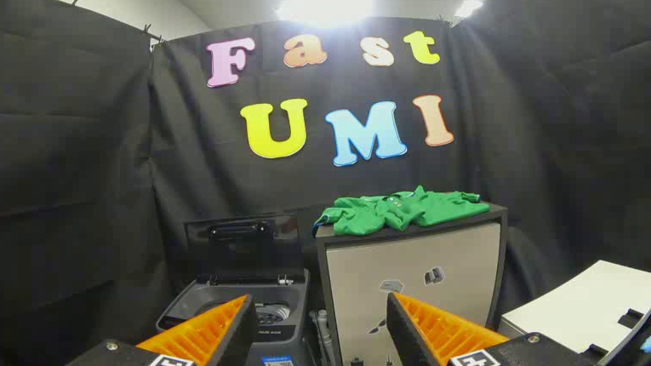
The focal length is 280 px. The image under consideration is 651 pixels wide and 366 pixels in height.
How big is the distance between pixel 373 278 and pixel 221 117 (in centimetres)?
110.3

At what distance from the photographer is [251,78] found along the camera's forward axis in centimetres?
127.8

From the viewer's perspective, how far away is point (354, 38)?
4.399ft

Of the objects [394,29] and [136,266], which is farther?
[394,29]

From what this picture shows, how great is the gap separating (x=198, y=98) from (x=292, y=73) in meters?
0.49

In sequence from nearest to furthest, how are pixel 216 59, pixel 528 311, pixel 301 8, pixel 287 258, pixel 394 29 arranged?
pixel 528 311 → pixel 287 258 → pixel 216 59 → pixel 394 29 → pixel 301 8

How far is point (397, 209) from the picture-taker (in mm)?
545

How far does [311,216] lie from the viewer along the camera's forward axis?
126.0 centimetres

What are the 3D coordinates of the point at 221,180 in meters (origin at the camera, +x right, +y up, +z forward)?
(-0.476, 0.016, 1.217)

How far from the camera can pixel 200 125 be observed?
119.6 centimetres

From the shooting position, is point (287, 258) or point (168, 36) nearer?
point (287, 258)

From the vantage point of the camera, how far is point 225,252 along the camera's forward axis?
30.31 inches

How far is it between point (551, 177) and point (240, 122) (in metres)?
1.44

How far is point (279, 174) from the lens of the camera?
1277 millimetres

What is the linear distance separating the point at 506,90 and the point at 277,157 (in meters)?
1.19

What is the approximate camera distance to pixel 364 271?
0.49 meters

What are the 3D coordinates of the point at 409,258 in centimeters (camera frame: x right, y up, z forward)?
(15.6, -15.9, 48.2)

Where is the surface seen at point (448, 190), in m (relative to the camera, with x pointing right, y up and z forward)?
(0.598, -0.040, 1.261)

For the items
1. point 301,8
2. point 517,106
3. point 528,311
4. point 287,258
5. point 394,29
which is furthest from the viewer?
point 301,8

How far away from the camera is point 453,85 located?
4.309ft

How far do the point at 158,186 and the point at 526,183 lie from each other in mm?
1640

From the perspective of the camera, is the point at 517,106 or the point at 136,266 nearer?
the point at 136,266

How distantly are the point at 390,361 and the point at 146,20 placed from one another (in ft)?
8.06
